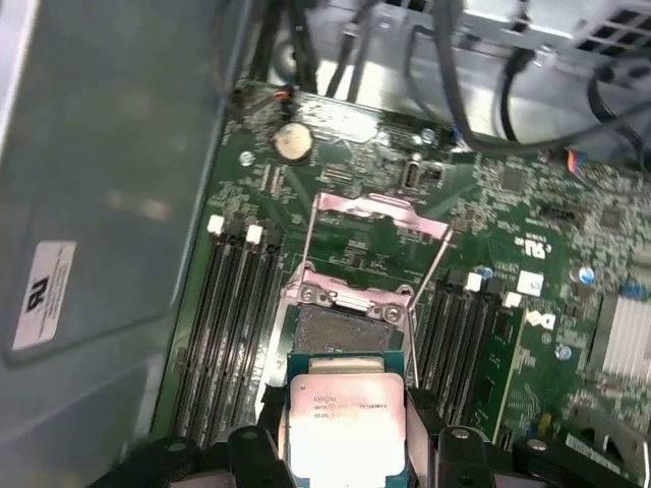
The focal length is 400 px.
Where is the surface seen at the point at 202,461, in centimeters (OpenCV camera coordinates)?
(-3.1, 5.5, 10.3)

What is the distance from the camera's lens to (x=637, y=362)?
215 mm

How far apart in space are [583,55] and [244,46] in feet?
0.654

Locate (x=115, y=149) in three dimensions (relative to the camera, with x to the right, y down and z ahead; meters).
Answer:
(-0.070, -0.033, 0.134)

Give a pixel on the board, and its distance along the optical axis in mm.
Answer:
[488,204], 226 mm

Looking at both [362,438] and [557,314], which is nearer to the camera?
[362,438]

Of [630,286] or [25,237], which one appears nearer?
[25,237]

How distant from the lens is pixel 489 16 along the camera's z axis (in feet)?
0.471

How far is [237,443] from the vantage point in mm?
105

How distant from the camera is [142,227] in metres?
0.166

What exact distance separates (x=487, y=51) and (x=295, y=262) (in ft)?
0.561

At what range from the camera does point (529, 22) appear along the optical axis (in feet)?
0.471

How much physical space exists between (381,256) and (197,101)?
0.124m

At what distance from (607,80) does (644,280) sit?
121mm

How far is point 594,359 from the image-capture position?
0.220 meters

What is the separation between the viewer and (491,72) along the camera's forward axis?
24.0cm

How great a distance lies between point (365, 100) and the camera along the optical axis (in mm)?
242

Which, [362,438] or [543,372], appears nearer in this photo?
[362,438]
